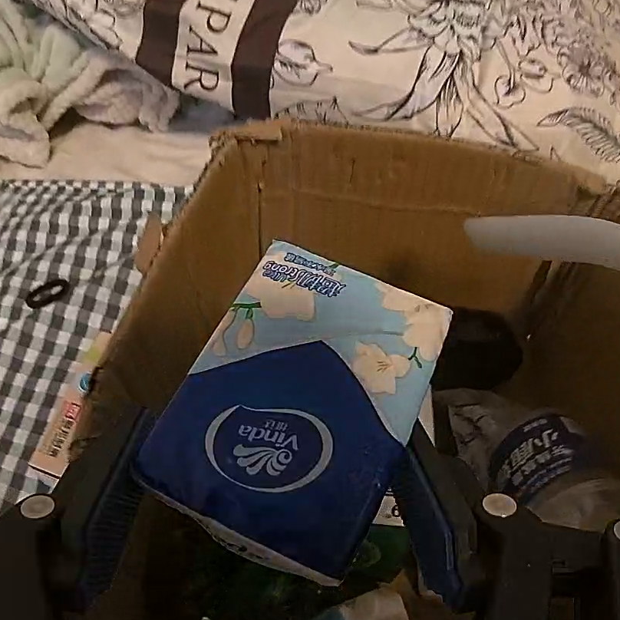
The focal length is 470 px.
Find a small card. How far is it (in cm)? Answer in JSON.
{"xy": [52, 453], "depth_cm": 25.5}
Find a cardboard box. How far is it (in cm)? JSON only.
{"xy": [384, 203], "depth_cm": 25.3}
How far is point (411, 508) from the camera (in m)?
0.09
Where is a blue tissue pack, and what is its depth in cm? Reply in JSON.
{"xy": [282, 435], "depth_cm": 9.3}
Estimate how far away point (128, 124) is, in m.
0.54
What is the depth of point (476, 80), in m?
0.38
